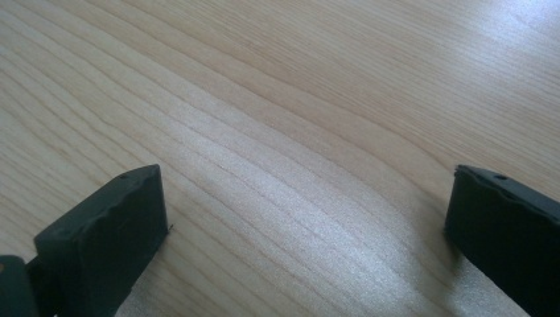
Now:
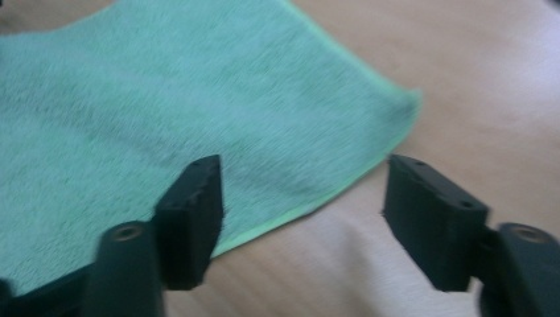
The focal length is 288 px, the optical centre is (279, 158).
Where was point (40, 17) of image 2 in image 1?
out of view
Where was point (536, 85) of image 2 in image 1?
out of view
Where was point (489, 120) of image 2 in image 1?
out of view
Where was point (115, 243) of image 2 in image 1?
on the gripper
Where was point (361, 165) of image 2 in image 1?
out of view
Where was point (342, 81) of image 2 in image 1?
out of view
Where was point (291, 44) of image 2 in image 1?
out of view
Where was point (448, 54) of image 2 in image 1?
out of view
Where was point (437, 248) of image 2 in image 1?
on the gripper
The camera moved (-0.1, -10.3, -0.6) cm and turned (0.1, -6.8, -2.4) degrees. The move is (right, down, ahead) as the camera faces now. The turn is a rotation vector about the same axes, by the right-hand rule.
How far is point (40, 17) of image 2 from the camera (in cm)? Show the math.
Match in image 1: out of view, so can't triangulate
Depth by eye ≈ 25.3 cm
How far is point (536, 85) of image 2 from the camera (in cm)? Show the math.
Match in image 1: out of view, so can't triangulate
Depth by eye ≈ 17.3 cm
